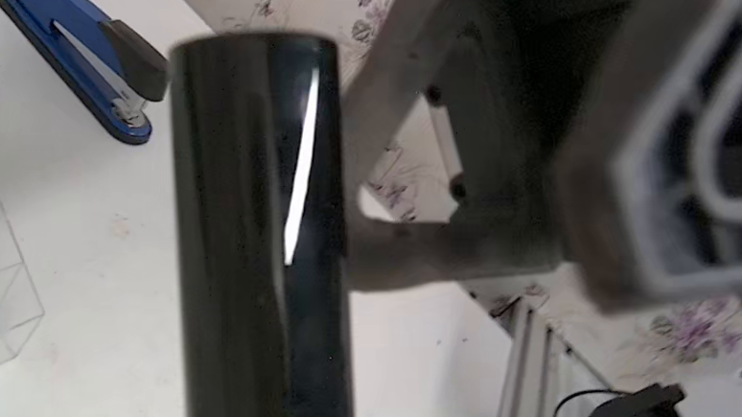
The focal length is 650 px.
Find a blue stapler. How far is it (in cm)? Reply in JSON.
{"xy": [95, 51], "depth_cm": 48.1}
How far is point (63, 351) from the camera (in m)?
0.348
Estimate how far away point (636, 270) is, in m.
0.058
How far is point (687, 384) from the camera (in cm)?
40.8
